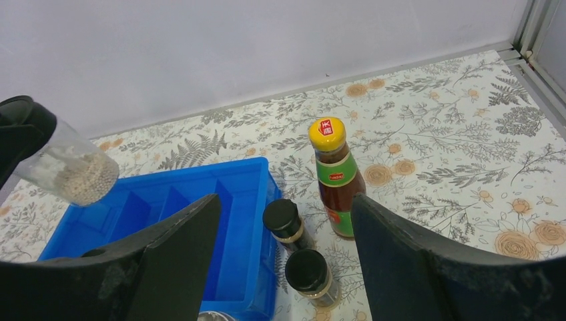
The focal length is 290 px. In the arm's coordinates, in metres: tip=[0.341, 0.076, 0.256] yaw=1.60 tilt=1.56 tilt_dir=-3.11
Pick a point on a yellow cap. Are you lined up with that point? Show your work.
Yellow cap: at (327, 130)
Where the gripper would land, going straight down: (351, 311)
Error right in the image: about 0.020 m (measured parallel to the ground, though from here the point appears left of the landing spot)
Error up in the image: about 0.103 m
Image right, in the arm's axes = (cos(yaw), sin(yaw)) = (cos(1.60), sin(1.60)) = (-0.029, 1.000)
Image up, in the arm's axes = (-sin(yaw), cos(yaw)) = (-1.000, -0.029)
Move = error right * image right + error up * image up = 0.020 * (-0.029, 1.000) + 0.103 * (-1.000, -0.029) = (-0.104, 0.017) m
Target = tip + move = (0.341, 0.076) + (-0.104, 0.017) = (0.237, 0.093) m
Distance to move = sqrt((-0.104)^2 + 0.017^2) = 0.105 m
Lined up (within 0.02 m)? 0.105 >= 0.02, so no
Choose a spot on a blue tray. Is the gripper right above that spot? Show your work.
Blue tray: at (146, 197)
Where the gripper would land, going straight down: (351, 311)
Error right in the image: about -0.319 m
Error up in the image: about 0.188 m
Image right, in the arm's axes = (cos(yaw), sin(yaw)) = (cos(1.60), sin(1.60)) = (-0.029, 1.000)
Image up, in the arm's axes = (-sin(yaw), cos(yaw)) = (-1.000, -0.029)
Move = error right * image right + error up * image up = -0.319 * (-0.029, 1.000) + 0.188 * (-1.000, -0.029) = (-0.179, -0.324) m
Target = tip + move = (0.341, 0.076) + (-0.179, -0.324) = (0.162, -0.248) m
Distance to move = sqrt((-0.179)^2 + (-0.324)^2) = 0.370 m
Lined up (within 0.02 m)? 0.370 >= 0.02, so no
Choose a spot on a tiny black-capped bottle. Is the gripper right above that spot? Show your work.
Tiny black-capped bottle: at (284, 222)
Where the gripper would land, going straight down: (351, 311)
Error right in the image: about -0.048 m
Error up in the image: about 0.067 m
Image right, in the arm's axes = (cos(yaw), sin(yaw)) = (cos(1.60), sin(1.60)) = (-0.029, 1.000)
Image up, in the arm's axes = (-sin(yaw), cos(yaw)) = (-1.000, -0.029)
Move = error right * image right + error up * image up = -0.048 * (-0.029, 1.000) + 0.067 * (-1.000, -0.029) = (-0.066, -0.050) m
Target = tip + move = (0.341, 0.076) + (-0.066, -0.050) = (0.275, 0.026) m
Distance to move = sqrt((-0.066)^2 + (-0.050)^2) = 0.083 m
Lined up (within 0.02 m)? 0.083 >= 0.02, so no
